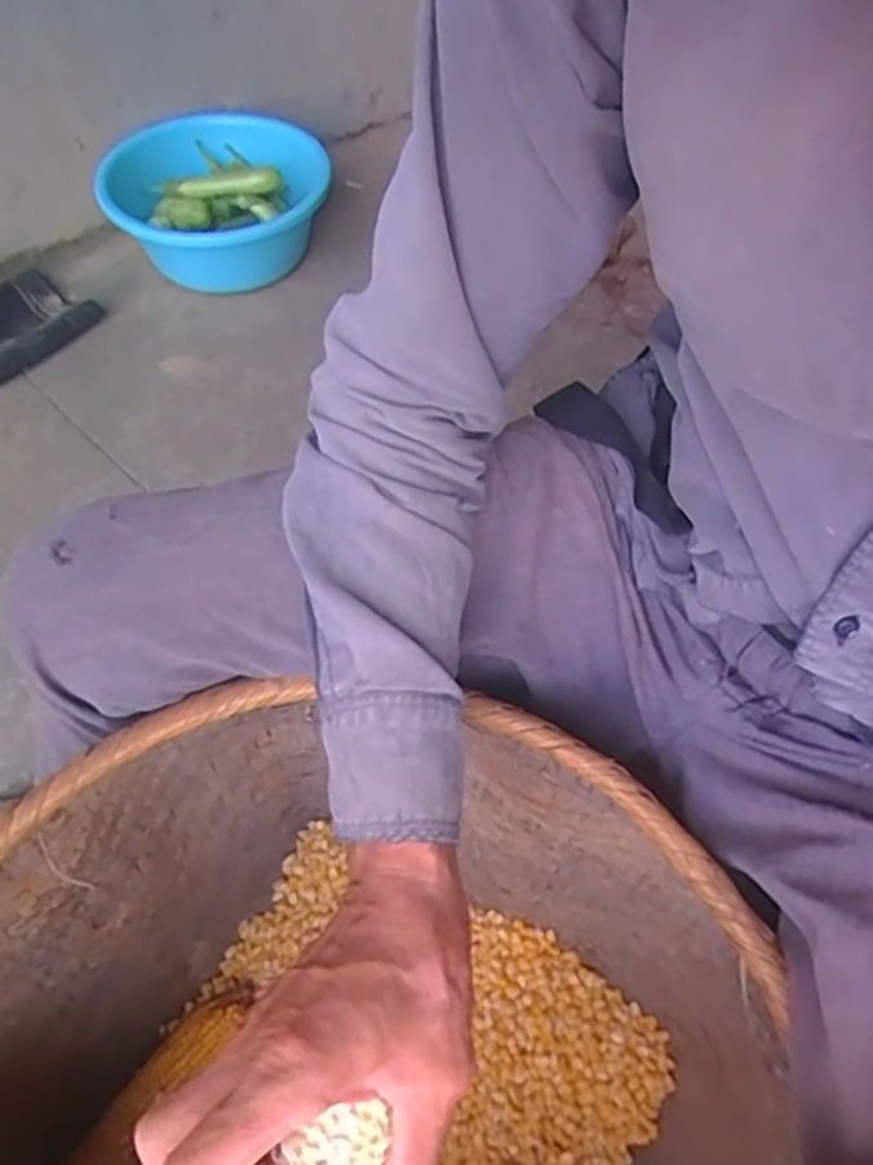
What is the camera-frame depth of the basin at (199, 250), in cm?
134.6
